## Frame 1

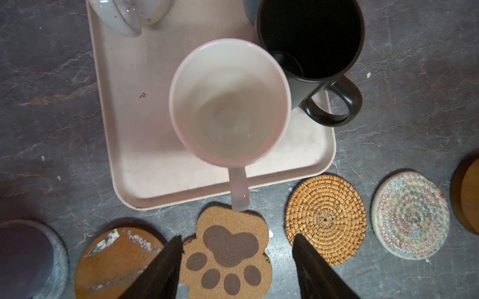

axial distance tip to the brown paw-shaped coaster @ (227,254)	70 mm
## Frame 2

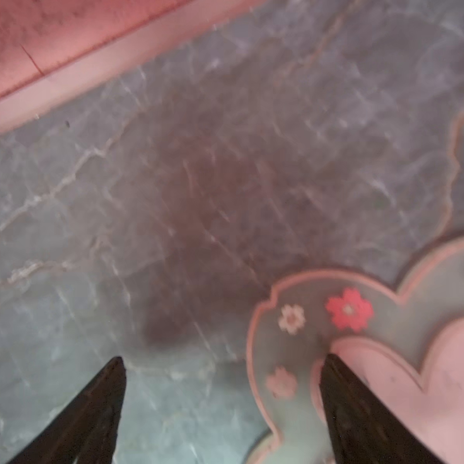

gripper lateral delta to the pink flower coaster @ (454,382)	86 mm right
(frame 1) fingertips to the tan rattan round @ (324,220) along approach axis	92 mm
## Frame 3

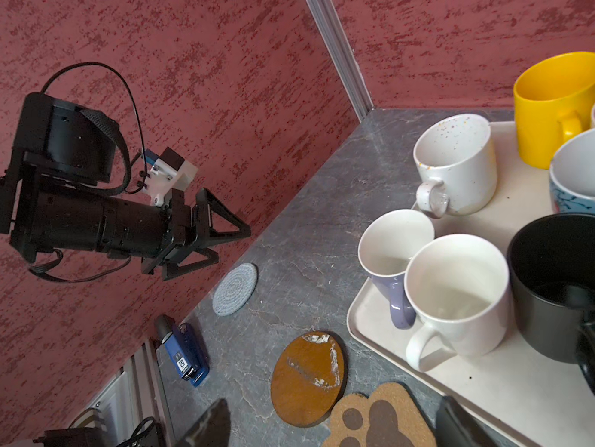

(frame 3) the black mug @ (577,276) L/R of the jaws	Right
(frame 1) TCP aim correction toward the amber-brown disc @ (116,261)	138 mm left, 109 mm down
